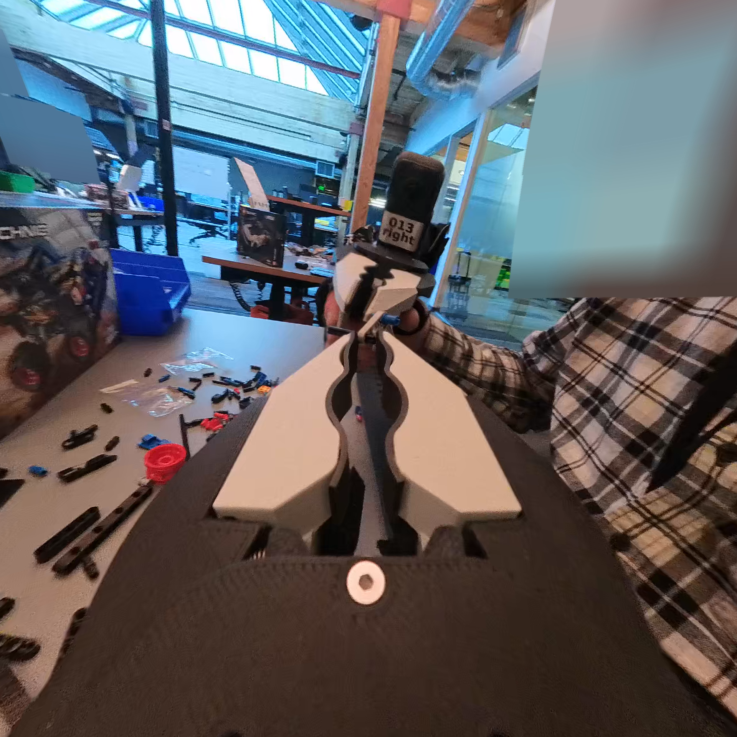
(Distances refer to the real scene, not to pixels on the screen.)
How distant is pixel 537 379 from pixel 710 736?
0.31m

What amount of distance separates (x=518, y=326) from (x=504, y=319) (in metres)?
0.23

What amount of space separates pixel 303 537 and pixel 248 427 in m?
0.03

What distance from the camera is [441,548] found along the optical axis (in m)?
0.06

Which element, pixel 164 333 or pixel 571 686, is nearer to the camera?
pixel 571 686

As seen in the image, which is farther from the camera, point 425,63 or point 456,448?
point 425,63

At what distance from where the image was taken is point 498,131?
145.59 inches

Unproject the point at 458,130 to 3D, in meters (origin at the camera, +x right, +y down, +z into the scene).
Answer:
(1.196, -3.178, 4.125)

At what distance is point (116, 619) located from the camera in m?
0.05

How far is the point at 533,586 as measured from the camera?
0.05 metres

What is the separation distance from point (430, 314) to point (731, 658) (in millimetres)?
321

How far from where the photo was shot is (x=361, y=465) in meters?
0.33

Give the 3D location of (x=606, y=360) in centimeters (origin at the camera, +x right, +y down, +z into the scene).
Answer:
(22.1, -0.8, 28.7)

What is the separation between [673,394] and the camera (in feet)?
0.72

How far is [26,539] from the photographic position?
207 mm

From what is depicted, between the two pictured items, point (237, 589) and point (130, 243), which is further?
point (130, 243)

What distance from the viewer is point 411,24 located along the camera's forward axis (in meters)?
3.15
